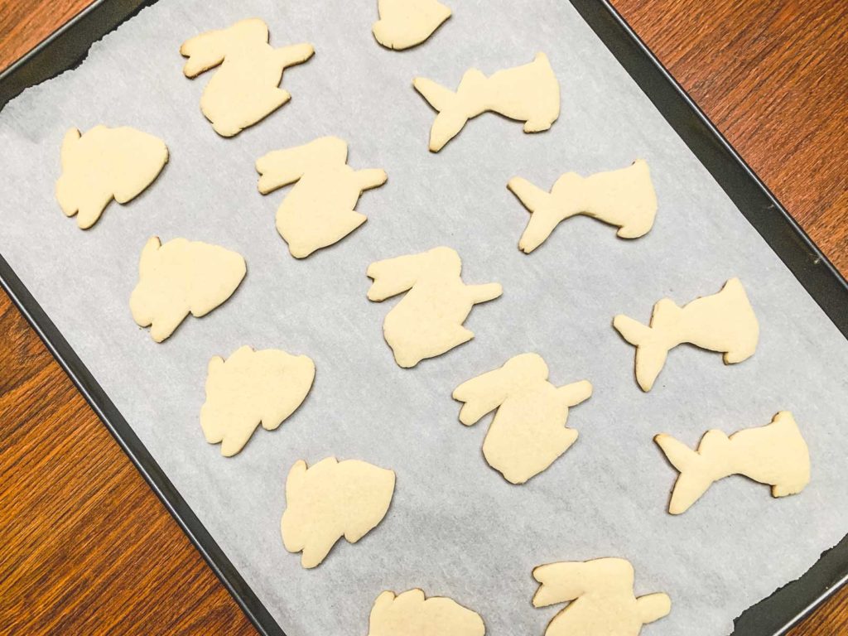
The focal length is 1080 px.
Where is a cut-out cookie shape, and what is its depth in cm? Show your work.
Pixel: (739, 458)
Opposite edges: (676, 468), (807, 450)
Apparent span = sqrt((807 - 676)^2 + (468 - 450)^2) = 132 px
Actual span ≈ 6.6 cm
Distance from the camera = focal length * actual span / apparent span = 1080 * 6.6 / 132 = 54.0 cm
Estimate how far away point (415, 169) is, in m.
0.568
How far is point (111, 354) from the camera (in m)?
0.558
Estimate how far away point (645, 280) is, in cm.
55.6
